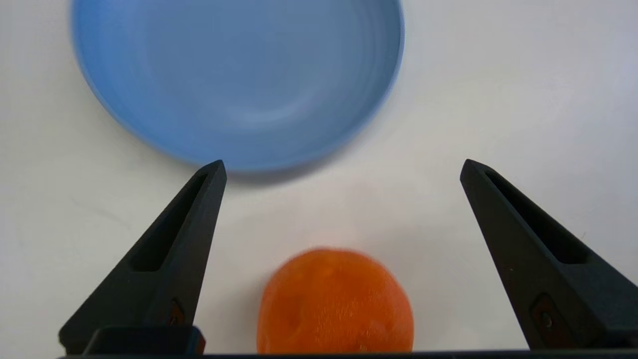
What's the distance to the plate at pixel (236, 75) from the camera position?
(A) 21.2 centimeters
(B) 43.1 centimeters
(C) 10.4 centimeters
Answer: A
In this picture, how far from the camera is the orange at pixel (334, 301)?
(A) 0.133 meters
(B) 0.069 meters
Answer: A
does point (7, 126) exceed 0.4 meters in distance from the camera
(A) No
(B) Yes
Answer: A
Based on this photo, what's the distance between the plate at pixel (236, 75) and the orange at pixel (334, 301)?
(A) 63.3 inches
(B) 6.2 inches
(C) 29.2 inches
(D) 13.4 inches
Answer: B
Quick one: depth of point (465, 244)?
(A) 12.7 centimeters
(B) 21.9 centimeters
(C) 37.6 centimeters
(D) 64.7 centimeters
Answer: B
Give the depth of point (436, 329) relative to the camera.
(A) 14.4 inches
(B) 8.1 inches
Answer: B
